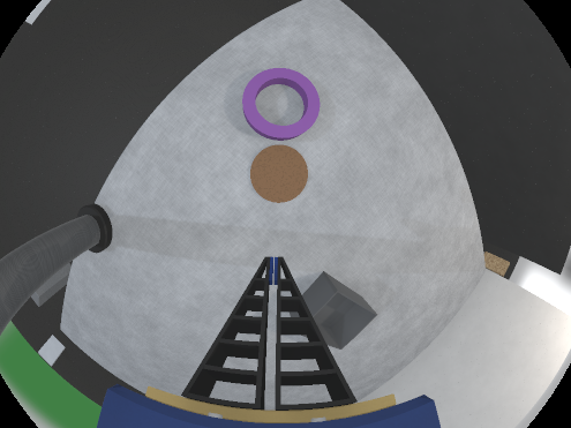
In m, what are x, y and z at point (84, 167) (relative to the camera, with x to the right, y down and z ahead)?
(-1.130, -0.265, 0.708)

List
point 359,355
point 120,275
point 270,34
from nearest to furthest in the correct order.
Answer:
point 270,34 → point 120,275 → point 359,355

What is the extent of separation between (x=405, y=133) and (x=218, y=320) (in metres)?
0.512

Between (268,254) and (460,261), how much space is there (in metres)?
0.587

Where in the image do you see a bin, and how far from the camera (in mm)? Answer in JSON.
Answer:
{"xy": [337, 312], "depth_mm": 375}

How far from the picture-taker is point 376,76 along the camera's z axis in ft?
0.950

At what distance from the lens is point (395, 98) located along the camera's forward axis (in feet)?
0.998

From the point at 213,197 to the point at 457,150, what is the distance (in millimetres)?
733

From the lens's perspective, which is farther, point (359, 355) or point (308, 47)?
point (359, 355)

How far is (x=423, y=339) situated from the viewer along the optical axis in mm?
501

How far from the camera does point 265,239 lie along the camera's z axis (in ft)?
1.043

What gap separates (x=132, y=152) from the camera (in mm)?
249

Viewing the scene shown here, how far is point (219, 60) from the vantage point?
243mm

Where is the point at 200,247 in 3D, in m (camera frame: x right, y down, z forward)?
(-0.138, 0.054, 0.302)

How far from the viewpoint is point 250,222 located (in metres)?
0.308

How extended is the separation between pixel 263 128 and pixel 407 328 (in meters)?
0.632

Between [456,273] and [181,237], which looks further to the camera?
[456,273]

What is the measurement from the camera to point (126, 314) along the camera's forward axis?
30.0cm

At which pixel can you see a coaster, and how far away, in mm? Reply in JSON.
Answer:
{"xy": [278, 173], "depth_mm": 296}
